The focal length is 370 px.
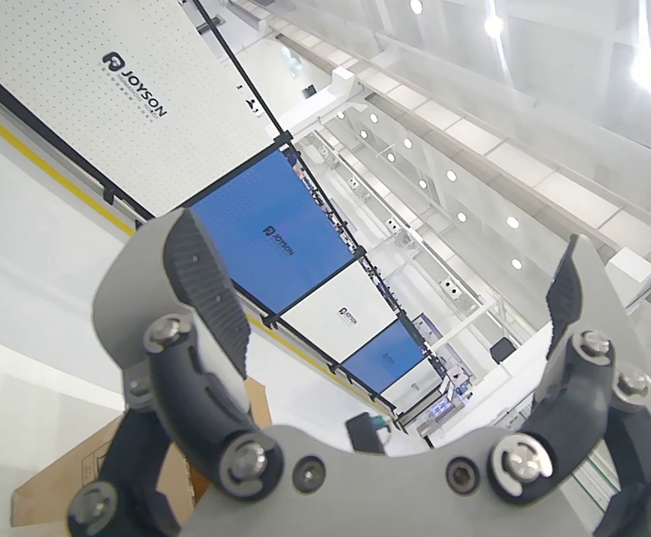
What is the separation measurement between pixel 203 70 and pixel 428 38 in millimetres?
10819

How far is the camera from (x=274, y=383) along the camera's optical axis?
9.973ft

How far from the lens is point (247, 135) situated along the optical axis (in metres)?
2.436

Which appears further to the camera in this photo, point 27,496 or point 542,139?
point 542,139

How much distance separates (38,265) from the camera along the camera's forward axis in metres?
1.625

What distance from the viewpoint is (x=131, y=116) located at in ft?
6.917

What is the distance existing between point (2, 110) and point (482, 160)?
9686 mm

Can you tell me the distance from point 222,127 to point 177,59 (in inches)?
17.98

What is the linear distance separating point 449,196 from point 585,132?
4921 millimetres

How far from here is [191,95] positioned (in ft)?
7.028

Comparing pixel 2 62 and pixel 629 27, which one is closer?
pixel 2 62

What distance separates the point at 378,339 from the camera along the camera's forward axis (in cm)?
467.7

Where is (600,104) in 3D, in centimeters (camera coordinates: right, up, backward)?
(622.9, 370.1, -697.3)

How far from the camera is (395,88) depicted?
11729mm

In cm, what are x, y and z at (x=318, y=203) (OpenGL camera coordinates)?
(-5.9, 53.6, -300.9)

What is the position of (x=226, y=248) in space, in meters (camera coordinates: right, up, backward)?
(-0.760, 0.163, -2.981)

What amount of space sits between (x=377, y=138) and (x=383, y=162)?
3.381ft

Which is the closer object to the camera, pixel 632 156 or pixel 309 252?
pixel 309 252

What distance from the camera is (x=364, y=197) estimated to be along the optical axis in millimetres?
12577

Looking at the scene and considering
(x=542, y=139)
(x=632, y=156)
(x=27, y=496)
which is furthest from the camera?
(x=542, y=139)

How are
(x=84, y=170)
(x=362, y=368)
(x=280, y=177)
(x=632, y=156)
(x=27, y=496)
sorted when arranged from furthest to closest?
1. (x=632, y=156)
2. (x=362, y=368)
3. (x=280, y=177)
4. (x=84, y=170)
5. (x=27, y=496)

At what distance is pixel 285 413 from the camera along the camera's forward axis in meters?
2.893

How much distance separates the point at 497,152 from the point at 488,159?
1.124ft
